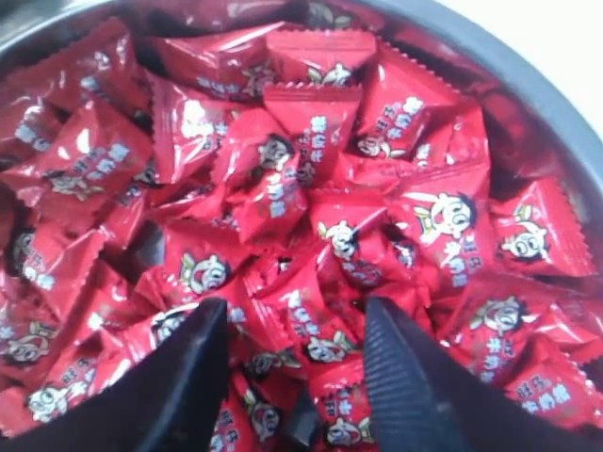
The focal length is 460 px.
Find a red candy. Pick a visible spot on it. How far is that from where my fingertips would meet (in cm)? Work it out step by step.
Where the fingertips would meet: at (297, 329), depth ≈ 12.0 cm
Red candy: at (539, 233), depth ≈ 13.7 cm
Ahead = object depth - fingertip depth = 13.7 - 12.0 = 1.7 cm
Right of the fingertips ≈ 7.0 cm
Down from the fingertips ≈ -2.4 cm
Straight-line distance = √(ahead² + right² + down²) = √(1.7² + 7.0² + (-2.4)²) = 7.6 cm
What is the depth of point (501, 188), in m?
0.146
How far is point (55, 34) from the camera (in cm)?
12.4
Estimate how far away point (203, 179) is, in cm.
14.3
